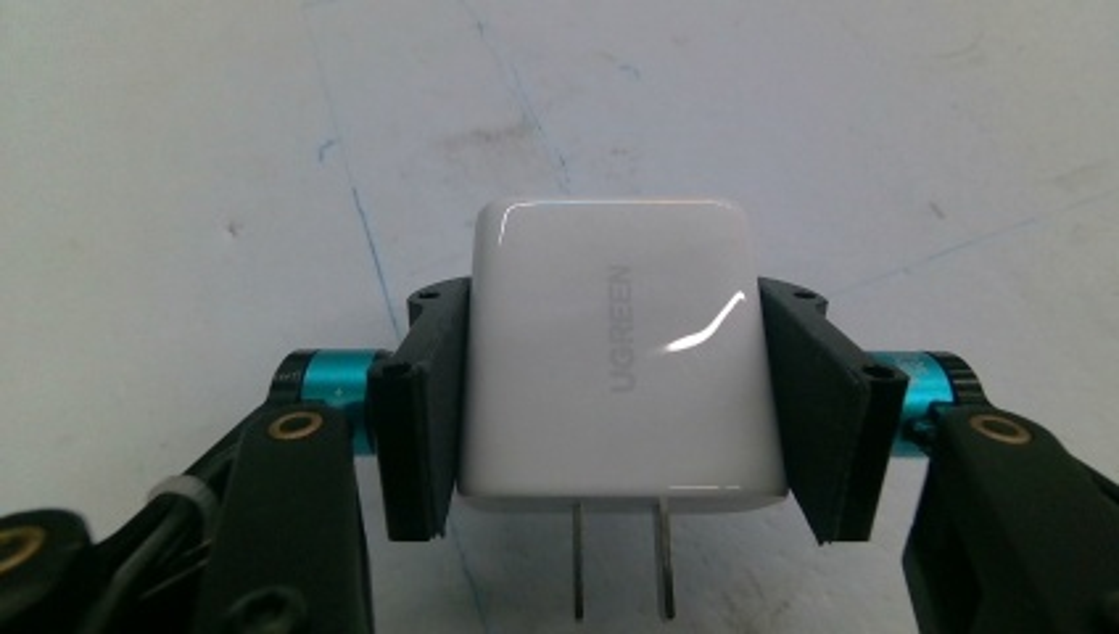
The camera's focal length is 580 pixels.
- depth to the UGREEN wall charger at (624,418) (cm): 8.7
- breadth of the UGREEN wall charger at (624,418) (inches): 1.9
